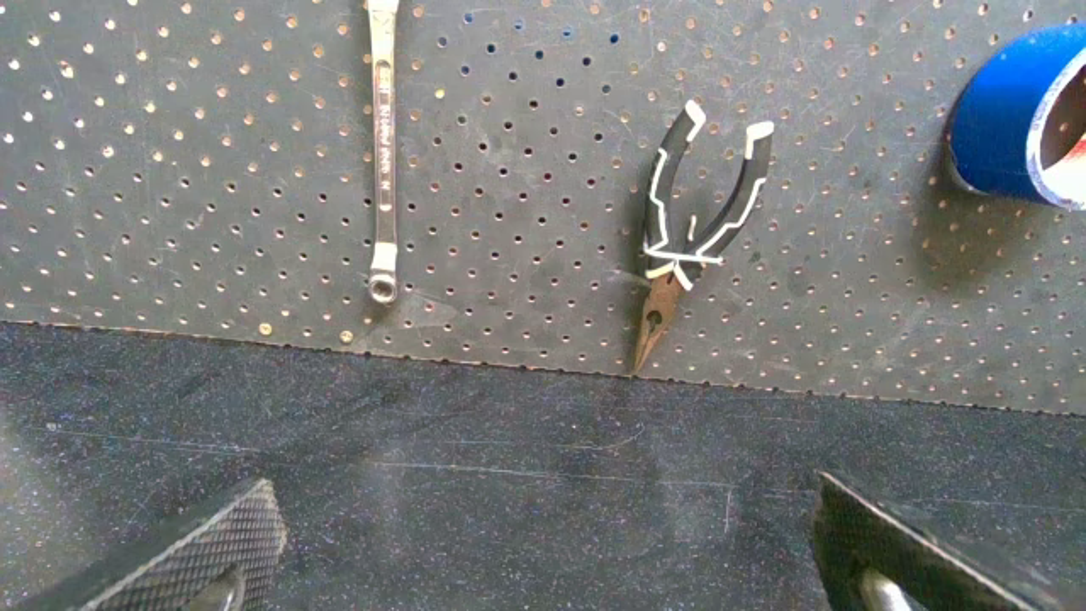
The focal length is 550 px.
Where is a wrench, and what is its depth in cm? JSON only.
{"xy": [386, 153], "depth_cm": 30.9}
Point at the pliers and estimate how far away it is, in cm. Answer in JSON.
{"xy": [660, 302], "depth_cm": 33.5}
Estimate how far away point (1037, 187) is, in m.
0.282
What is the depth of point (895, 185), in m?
0.331
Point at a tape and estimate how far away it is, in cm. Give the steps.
Position in the image: (1018, 117)
Endpoints: (1015, 39), (1015, 197)
Apparent size = 197 - 39 = 158 px
True size ≈ 8.5 cm
Depth = focal length · true size / apparent size = 550 · 8.5 / 158 = 29.6 cm
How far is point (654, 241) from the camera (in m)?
0.313
